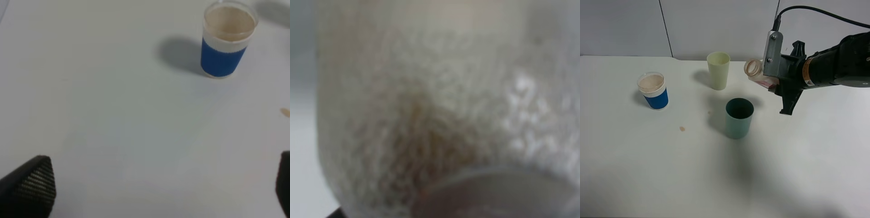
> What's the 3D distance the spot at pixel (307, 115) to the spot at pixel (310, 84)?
Around 2.0 centimetres.
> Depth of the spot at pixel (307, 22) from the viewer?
Around 17.6 centimetres.
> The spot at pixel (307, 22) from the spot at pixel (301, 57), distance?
Around 2.3 centimetres.
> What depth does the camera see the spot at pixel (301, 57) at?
Around 17.5 centimetres.
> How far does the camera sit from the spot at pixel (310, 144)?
Around 17.8 centimetres.
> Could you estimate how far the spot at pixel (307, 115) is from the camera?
Around 17.7 centimetres.
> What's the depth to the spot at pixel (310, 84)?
Around 17.8 centimetres.
